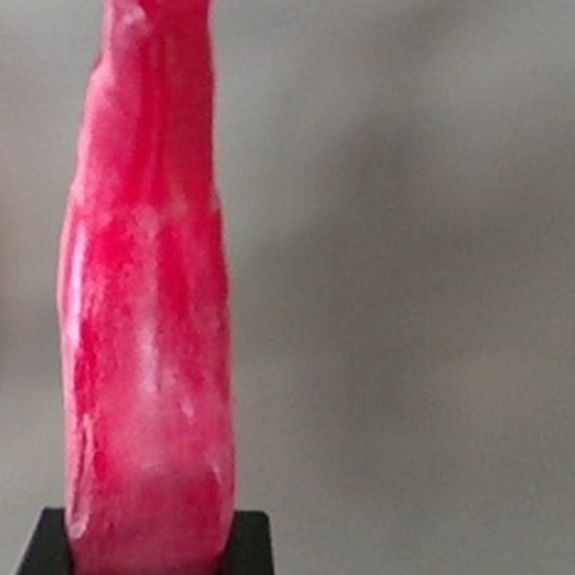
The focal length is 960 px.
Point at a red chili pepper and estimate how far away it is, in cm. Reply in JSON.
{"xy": [144, 292], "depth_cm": 12.7}
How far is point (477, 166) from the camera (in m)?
0.24
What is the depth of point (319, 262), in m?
0.26
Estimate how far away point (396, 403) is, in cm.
27.2
